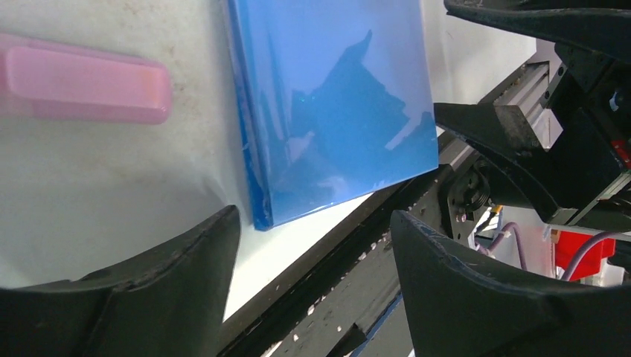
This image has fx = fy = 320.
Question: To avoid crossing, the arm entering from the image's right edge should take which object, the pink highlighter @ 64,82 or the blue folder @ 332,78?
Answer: The blue folder.

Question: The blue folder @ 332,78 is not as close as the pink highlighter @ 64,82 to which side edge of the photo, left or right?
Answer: Left.

